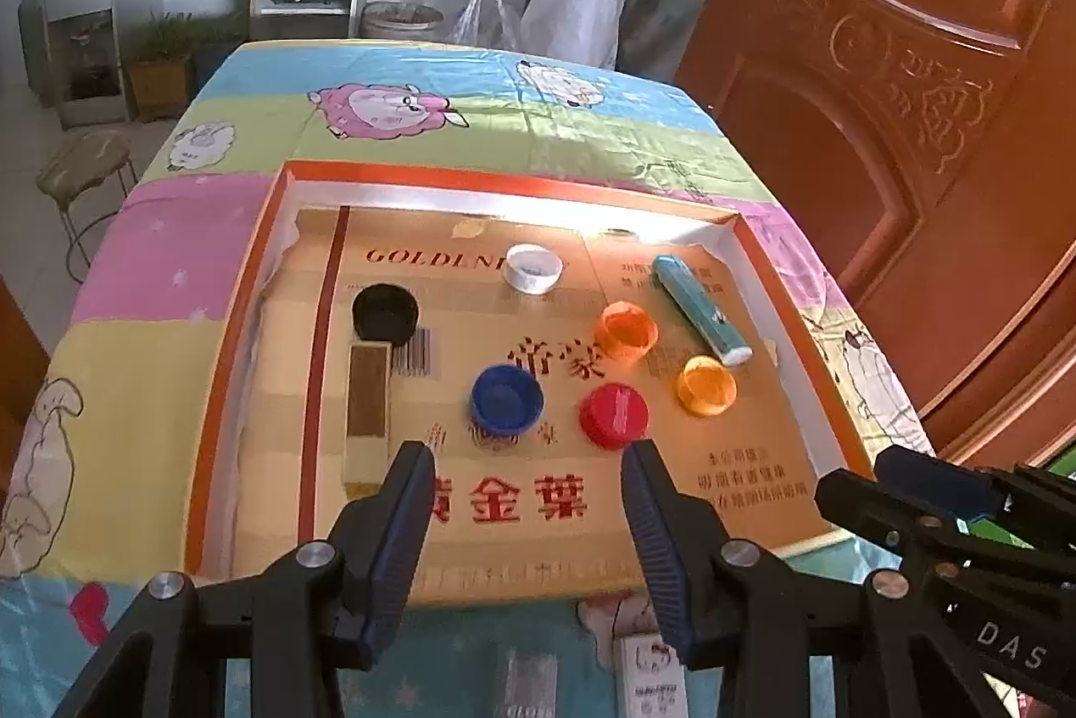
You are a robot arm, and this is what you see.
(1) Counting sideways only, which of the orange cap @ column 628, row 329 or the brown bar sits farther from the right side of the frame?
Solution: The brown bar.
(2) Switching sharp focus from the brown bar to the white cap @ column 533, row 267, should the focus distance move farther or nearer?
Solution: Farther.
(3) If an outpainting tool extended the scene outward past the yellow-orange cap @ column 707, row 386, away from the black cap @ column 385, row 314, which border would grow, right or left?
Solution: Right.
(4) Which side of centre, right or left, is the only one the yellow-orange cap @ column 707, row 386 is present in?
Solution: Right.
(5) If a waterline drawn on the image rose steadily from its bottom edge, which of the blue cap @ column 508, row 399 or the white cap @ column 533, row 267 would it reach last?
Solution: The white cap.
